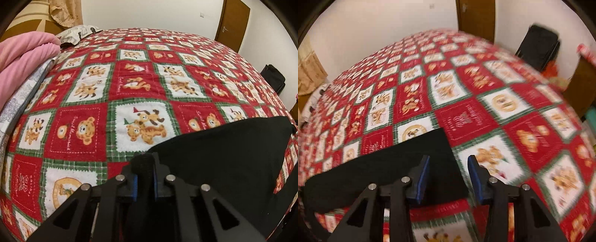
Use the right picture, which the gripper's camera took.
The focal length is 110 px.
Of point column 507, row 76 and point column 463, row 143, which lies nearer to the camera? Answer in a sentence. From the camera's viewpoint, the closer of point column 507, row 76 and point column 463, row 143 is point column 463, row 143.
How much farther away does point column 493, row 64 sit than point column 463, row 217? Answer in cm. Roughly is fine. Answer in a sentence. Relative to the camera, point column 493, row 64 is deeper than point column 463, row 217 by 21 cm.
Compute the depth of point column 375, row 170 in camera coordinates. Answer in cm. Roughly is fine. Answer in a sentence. Point column 375, row 170 appears at a camera distance of 16 cm.
